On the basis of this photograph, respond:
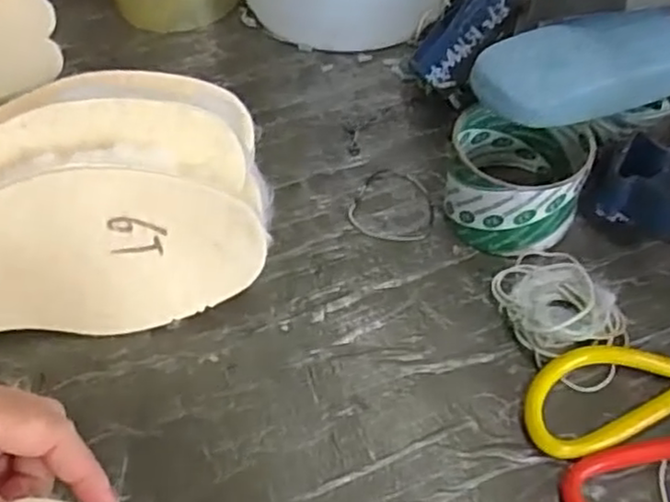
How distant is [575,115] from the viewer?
406mm

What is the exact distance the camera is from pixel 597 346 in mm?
391

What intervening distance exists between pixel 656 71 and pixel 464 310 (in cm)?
17.6

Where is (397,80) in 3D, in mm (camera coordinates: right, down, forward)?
(47, -129, 544)

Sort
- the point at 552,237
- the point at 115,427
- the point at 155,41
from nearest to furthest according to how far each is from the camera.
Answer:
the point at 115,427
the point at 552,237
the point at 155,41

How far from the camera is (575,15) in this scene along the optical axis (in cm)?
42.2

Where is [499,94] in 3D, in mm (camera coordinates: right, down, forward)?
(92, -88, 403)

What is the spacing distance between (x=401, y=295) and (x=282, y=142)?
0.499ft

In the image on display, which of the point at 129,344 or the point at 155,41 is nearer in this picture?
the point at 129,344

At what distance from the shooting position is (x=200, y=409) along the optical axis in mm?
384

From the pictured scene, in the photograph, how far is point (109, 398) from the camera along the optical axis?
0.390 metres

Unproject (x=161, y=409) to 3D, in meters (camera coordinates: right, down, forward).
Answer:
(-0.092, 0.085, 0.384)

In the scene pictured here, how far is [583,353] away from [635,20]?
20.7 cm

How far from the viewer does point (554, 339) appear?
0.397 m

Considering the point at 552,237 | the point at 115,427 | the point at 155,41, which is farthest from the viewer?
the point at 155,41

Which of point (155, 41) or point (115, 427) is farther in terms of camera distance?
point (155, 41)

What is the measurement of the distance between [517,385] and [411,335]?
6.4 cm

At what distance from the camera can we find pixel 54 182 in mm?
374

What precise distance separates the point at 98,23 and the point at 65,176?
0.920 ft

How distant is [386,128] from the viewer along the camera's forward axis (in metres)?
0.512

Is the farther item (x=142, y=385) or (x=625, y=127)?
(x=625, y=127)

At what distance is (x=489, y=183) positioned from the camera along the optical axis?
1.322 feet

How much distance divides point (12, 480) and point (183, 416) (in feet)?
0.324
